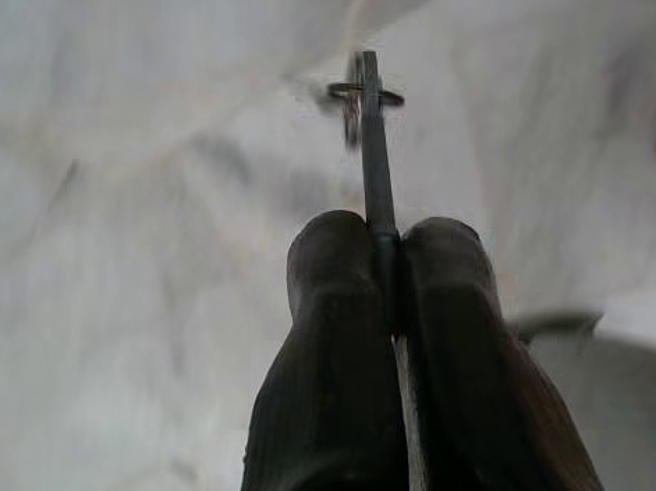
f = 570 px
[request] camera to point column 645, row 188 distance pls
[inches]
[reply] 23.5
[request] Tell me the distance from the camera to point column 472, row 98. [inches]
[reply] 24.3
[request] What's the camera's distance to point column 432, row 10 in inches?
[reply] 24.5
[request] Along the viewing direction, how far away is point column 529, row 91 in inches?
[reply] 24.0
[request] Depth to point column 38, row 163, please. [inches]
[reply] 27.4
[request] Tell me the distance from the camera to point column 532, row 24. [inches]
[reply] 24.0
[request] How far back from the lens is point column 114, row 99 in inches?
[reply] 26.5
